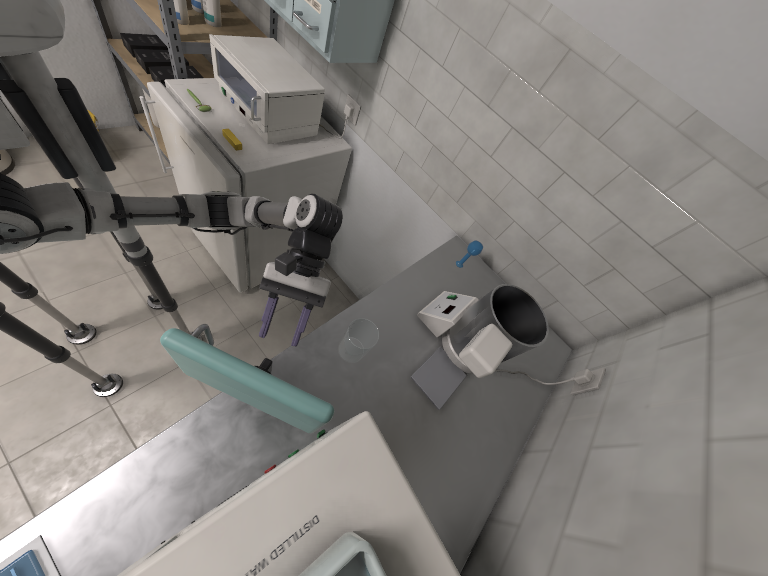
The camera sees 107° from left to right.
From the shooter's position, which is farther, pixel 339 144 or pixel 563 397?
pixel 339 144

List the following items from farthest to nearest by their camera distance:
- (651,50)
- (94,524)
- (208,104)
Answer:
(208,104) > (651,50) > (94,524)

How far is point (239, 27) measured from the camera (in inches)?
51.28

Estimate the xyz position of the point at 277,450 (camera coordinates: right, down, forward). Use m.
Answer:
(-0.217, 0.331, 0.583)

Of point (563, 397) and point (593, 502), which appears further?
point (563, 397)

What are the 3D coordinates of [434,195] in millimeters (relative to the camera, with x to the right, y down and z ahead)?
(201, -367, 1137)

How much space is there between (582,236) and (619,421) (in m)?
0.51

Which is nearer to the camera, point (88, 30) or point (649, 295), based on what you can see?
point (649, 295)

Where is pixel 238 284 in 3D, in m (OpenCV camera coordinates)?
(-0.782, -0.019, 1.538)

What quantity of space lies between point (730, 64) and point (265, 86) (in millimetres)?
1171

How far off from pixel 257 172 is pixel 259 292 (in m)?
0.84

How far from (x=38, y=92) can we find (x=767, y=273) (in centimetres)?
146.0

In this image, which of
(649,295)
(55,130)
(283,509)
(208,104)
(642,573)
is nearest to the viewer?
(283,509)

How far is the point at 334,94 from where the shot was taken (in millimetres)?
1245

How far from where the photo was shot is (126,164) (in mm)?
1820

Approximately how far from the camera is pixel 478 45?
0.81 meters

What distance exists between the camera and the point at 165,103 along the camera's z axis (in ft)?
3.44

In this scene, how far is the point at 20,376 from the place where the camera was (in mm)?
1165

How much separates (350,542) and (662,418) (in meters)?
0.61

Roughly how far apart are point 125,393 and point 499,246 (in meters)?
1.68

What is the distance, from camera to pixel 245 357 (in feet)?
4.89

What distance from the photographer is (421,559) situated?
354mm

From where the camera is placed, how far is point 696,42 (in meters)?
0.56
